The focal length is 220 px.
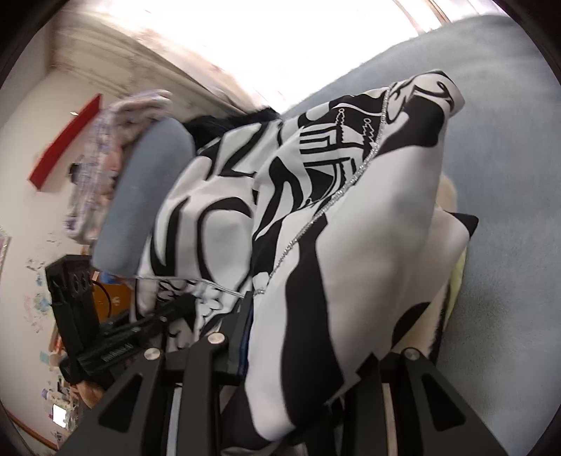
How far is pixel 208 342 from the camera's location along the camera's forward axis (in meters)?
0.072

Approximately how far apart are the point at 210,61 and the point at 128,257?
948mm

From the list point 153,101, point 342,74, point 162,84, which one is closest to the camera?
point 153,101

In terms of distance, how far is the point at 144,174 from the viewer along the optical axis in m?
0.567

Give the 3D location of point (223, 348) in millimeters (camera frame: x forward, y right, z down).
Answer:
(71, -21, 40)

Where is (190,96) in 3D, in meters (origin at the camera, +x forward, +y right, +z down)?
(0.923, -0.506, -0.797)

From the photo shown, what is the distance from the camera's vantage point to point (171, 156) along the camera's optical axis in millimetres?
642

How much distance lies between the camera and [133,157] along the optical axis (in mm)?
575

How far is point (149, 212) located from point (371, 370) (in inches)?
27.86

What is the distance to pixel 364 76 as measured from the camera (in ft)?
1.618

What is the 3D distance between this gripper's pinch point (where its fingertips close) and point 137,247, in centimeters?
61.8

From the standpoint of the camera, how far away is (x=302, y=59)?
662mm

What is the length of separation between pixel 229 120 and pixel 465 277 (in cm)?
113.2

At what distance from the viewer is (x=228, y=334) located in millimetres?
77

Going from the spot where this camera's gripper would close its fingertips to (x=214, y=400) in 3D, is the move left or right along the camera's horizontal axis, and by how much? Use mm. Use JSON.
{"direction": "left", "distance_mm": 21}

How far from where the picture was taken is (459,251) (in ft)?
0.203

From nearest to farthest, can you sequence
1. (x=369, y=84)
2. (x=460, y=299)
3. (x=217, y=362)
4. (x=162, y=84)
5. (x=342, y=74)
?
(x=217, y=362) < (x=460, y=299) < (x=369, y=84) < (x=342, y=74) < (x=162, y=84)

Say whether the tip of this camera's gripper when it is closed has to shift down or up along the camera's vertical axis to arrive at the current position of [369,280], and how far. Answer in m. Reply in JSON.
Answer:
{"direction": "up", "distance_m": 0.026}

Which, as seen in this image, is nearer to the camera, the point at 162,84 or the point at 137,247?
the point at 137,247

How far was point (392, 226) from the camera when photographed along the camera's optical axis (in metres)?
0.051

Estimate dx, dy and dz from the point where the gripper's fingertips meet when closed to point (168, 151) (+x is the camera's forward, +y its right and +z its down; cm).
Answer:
(49.9, -39.5, -34.5)

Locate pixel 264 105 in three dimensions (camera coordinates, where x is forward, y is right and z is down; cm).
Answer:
(91.6, -8.5, -66.8)

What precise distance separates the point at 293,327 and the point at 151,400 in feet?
0.162

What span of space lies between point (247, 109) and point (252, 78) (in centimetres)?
19.2

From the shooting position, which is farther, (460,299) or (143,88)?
(143,88)

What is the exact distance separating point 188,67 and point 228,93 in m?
0.264
